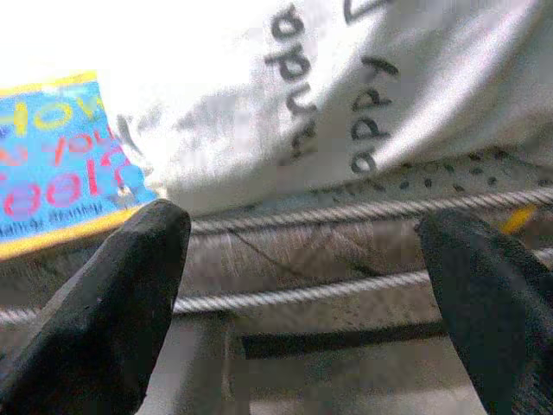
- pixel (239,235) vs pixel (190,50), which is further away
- Pixel (239,235)
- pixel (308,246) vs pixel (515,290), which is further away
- Pixel (308,246)
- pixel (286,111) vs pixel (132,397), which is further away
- Pixel (286,111)
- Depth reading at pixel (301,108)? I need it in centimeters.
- 17.6 cm
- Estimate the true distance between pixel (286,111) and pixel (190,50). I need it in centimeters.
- 6.2 cm
